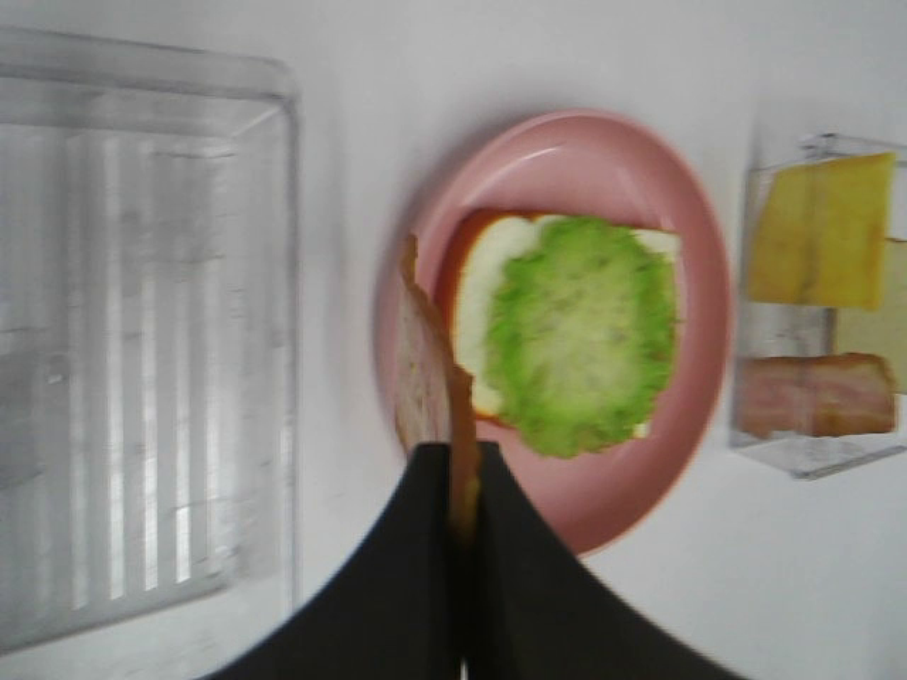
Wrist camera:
**Question:** Camera-to-bacon strip at x=839, y=395 range in cm? Tell me briefly.
**Answer:** Depth: 37.9 cm.

**Question:** Tell me the width of the bacon strip at x=839, y=395 in the real world. Measure in cm. Tell me briefly.
**Answer:** Approximately 4.3 cm.

**Question:** Do you know how wide the yellow cheese square at x=824, y=220 is in cm? Tell me briefly.
**Answer:** 7.6 cm or so.

**Question:** Say the depth of the yellow cheese square at x=824, y=220. Measure in cm. Tell me briefly.
**Answer:** Estimated at 38.5 cm.

**Question:** From end to end, how long is the bacon strip at x=839, y=395 in cm? Tell me briefly.
**Answer:** 9.3 cm end to end.

